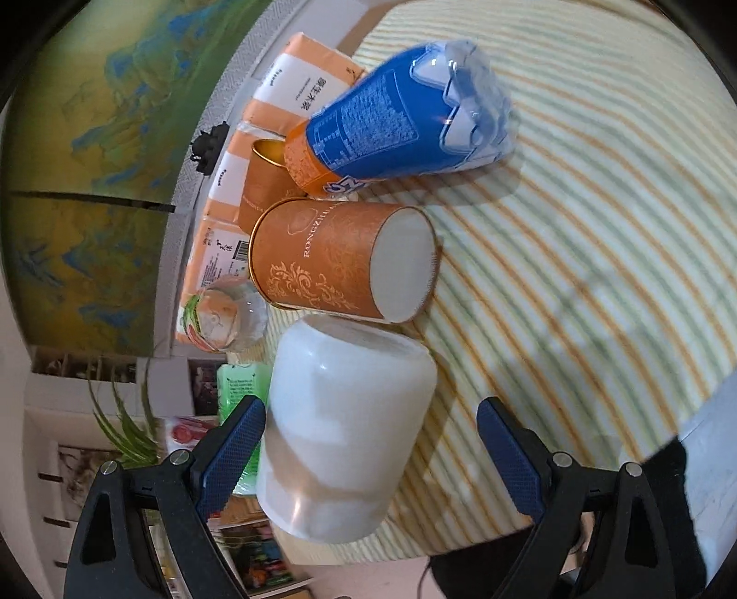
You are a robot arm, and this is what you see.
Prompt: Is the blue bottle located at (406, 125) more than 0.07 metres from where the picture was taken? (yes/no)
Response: yes

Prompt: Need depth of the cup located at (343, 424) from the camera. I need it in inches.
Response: I'd estimate 3.9 inches.

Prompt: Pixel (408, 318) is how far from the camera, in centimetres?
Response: That's 13.2 centimetres.

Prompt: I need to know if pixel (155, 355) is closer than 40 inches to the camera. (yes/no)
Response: no

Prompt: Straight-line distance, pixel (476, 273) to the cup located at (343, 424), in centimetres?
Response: 8.9 centimetres or so.

